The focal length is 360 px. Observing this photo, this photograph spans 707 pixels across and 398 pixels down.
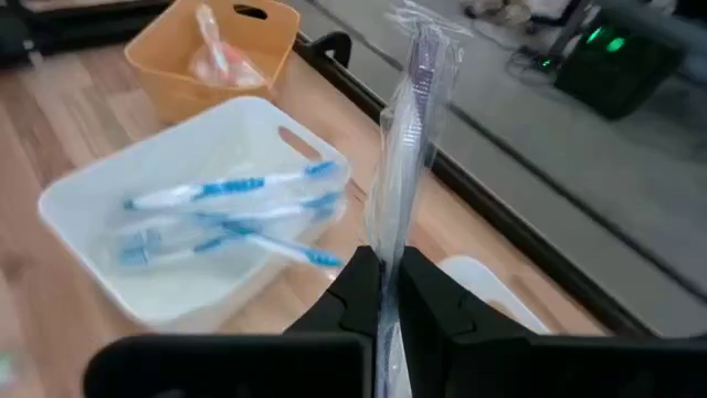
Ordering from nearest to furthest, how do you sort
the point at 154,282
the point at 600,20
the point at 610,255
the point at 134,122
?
the point at 154,282 → the point at 134,122 → the point at 610,255 → the point at 600,20

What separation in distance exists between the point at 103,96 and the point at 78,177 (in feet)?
0.723

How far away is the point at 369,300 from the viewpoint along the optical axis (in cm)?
7.1

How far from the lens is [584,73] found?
7.734 ft

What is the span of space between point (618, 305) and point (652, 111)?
2972mm

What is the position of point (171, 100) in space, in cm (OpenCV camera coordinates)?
(-19.3, -10.6, 37.8)

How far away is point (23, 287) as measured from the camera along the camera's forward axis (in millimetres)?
275

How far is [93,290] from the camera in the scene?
28.4 centimetres

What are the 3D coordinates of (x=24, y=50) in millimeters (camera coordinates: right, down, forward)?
(-385, -175, 418)

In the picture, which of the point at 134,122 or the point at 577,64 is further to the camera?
the point at 577,64

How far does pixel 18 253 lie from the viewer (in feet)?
0.952

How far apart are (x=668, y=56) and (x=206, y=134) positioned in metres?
2.683

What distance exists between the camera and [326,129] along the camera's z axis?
0.459 metres

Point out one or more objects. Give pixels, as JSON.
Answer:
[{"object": "wrapped toothbrush", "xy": [405, 156]}]

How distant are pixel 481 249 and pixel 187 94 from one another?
347 millimetres

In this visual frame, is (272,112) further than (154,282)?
Yes

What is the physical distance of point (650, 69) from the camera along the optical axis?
6.897 ft

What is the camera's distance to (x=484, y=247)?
0.387m
